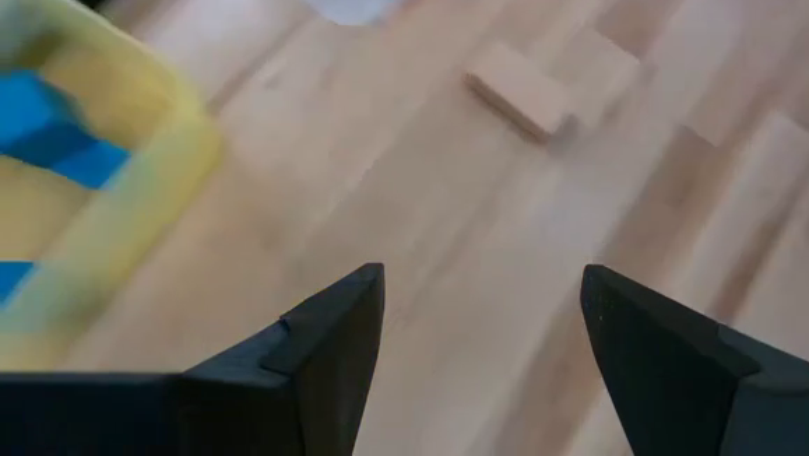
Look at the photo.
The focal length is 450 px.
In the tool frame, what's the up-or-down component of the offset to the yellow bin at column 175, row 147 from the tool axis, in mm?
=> 11 mm up
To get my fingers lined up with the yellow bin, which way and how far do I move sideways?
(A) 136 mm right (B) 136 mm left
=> (B) 136 mm left
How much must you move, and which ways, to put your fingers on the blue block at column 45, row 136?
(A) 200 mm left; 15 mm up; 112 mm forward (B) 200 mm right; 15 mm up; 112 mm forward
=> (A) 200 mm left; 15 mm up; 112 mm forward
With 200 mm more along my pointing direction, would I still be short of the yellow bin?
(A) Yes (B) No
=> (B) No
